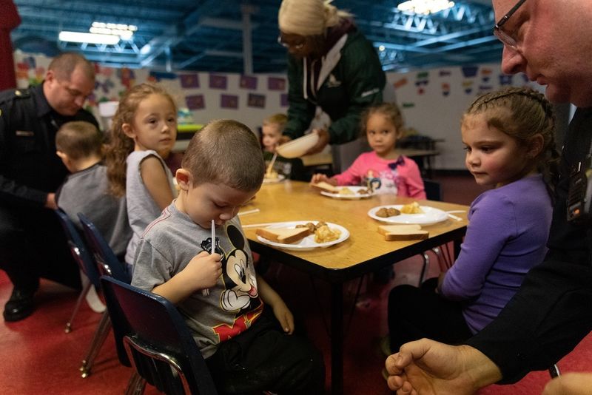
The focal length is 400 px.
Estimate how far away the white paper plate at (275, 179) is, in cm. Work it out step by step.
Edge pixels: (263, 180), (285, 178)
Actual size: about 14.7 cm
Size in pixels = sqrt((285 - 263)^2 + (180 - 178)^2) = 22 px
Depth = focal length * actual size / size in pixels = 400 * 14.7 / 22 = 267.3 cm
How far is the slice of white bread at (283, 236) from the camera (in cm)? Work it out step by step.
Edge pixels: (256, 233), (311, 232)
Actual size: about 17.9 cm
Size in pixels = sqrt((311 - 256)^2 + (233 - 232)^2) = 55 px
Depth = focal length * actual size / size in pixels = 400 * 17.9 / 55 = 130.2 cm
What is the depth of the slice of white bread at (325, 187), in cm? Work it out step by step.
Edge pixels: (311, 184), (337, 192)
Actual size: about 14.7 cm
Size in pixels = sqrt((337 - 311)^2 + (192 - 184)^2) = 27 px
Depth = focal length * actual size / size in pixels = 400 * 14.7 / 27 = 217.8 cm
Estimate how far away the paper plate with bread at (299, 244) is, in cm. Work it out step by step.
Edge pixels: (256, 235), (349, 235)
Actual size: about 30.2 cm
Size in pixels = 349 - 256 = 93 px
Depth = focal length * actual size / size in pixels = 400 * 30.2 / 93 = 129.9 cm
